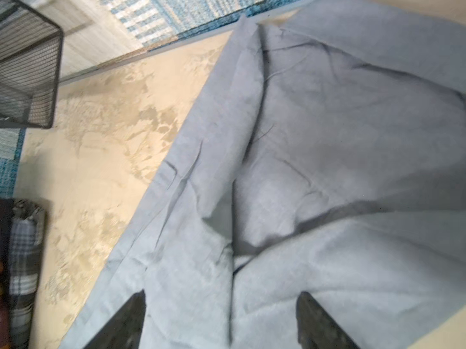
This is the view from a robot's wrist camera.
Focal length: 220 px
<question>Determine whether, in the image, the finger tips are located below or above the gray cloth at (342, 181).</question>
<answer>Below</answer>
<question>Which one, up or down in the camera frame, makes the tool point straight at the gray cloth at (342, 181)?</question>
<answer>Up</answer>
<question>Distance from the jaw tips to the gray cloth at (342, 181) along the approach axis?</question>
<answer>9.2 cm</answer>
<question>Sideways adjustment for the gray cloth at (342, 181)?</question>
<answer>Right by 9.9 cm</answer>
